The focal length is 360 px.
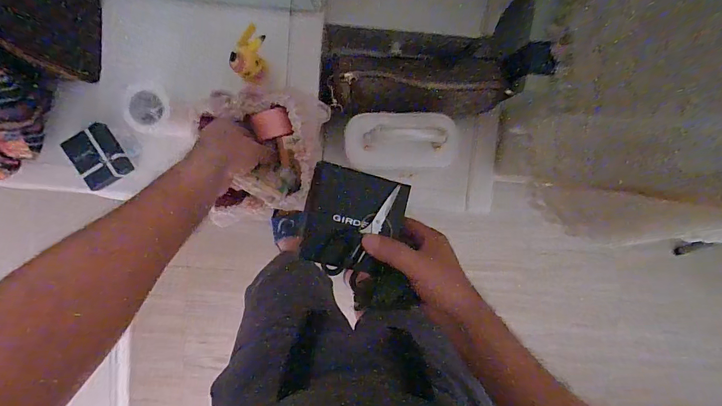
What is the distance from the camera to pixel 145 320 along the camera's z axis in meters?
1.432

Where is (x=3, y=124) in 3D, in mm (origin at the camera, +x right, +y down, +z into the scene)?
(-474, -105, 479)

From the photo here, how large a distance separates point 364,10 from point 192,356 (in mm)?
1465

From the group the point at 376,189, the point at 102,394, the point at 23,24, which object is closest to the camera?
the point at 376,189

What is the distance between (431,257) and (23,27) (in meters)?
0.586

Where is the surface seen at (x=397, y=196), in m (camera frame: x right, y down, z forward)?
(0.041, -0.007, 0.398)

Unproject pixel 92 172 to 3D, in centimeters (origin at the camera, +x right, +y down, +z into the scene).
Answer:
(-39.5, -4.5, 53.1)

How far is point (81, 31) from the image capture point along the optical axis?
1.700ft

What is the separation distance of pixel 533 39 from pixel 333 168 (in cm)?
36.0

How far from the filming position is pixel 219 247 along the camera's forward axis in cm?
146.6

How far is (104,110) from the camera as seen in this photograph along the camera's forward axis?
1.790 feet

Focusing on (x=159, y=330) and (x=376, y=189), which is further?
(x=159, y=330)

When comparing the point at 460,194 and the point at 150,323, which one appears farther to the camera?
the point at 150,323

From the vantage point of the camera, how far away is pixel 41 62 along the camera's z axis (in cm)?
48.3

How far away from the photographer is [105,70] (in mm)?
545

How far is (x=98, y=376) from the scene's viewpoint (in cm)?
137.4

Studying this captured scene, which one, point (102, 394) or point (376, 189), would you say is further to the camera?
point (102, 394)

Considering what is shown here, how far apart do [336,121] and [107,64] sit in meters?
0.354

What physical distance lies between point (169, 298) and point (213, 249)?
251 millimetres

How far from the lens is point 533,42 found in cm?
52.0

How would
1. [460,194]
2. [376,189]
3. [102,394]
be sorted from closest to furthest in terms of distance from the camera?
1. [376,189]
2. [460,194]
3. [102,394]

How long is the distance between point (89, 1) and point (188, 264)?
3.614 feet

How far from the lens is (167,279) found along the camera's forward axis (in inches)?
56.10
